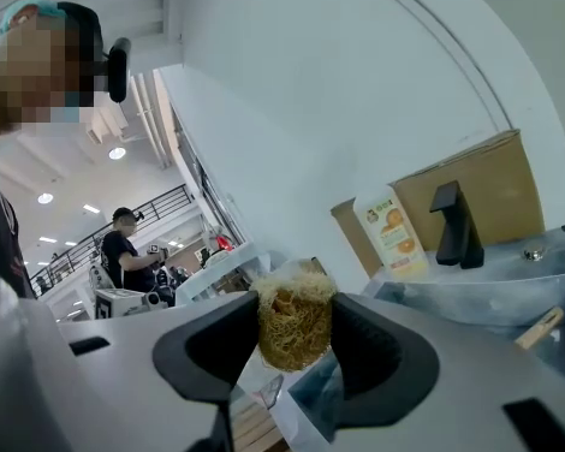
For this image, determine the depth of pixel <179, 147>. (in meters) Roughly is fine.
5.25
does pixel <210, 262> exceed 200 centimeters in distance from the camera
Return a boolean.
False
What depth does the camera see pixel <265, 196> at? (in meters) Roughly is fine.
1.18
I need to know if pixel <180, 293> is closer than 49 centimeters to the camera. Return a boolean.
False
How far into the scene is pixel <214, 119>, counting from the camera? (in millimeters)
1229
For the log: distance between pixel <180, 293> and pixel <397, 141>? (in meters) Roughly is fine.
1.34
